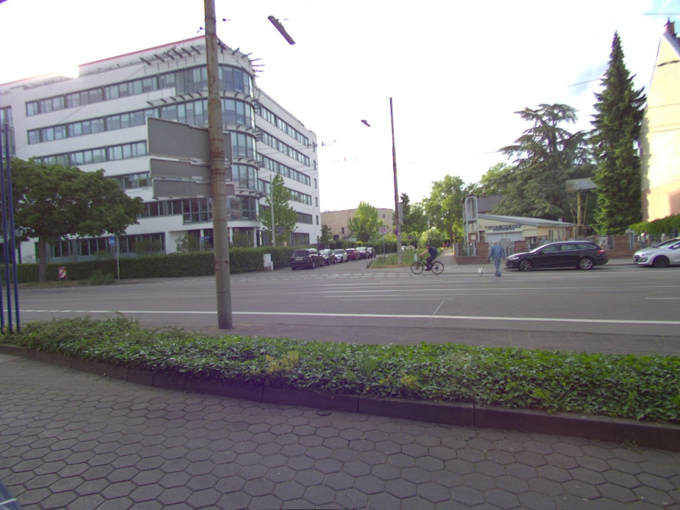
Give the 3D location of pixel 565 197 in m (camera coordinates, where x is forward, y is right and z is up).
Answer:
(69.10, 35.05, 8.74)

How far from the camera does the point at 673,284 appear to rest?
1393 centimetres

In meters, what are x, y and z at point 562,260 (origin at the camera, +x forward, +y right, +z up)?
(23.48, 11.77, -0.30)

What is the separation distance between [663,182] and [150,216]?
45162 mm

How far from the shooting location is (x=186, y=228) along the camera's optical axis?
40.8 meters

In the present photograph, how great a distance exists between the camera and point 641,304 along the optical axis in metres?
10.7

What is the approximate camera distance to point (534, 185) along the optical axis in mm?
70397

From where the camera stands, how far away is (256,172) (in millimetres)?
44129

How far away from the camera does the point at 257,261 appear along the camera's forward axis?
33244 mm

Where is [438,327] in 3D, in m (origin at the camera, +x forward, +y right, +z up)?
(8.93, 2.02, -1.46)

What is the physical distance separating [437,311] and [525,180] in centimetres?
7397

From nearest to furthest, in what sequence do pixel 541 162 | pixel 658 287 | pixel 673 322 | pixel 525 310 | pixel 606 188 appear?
pixel 673 322, pixel 525 310, pixel 658 287, pixel 606 188, pixel 541 162

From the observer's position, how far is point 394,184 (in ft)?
101

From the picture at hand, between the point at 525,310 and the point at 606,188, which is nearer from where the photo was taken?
the point at 525,310

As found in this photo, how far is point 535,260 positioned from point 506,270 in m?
1.74

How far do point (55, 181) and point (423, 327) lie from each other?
30118 mm

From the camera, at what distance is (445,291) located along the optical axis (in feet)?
49.5

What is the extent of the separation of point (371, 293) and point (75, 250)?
41799 millimetres

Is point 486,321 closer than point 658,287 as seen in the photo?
Yes

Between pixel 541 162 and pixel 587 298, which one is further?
pixel 541 162

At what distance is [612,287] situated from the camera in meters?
14.1

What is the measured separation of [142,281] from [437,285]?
76.3 ft

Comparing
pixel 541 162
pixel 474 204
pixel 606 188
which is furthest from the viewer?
pixel 541 162
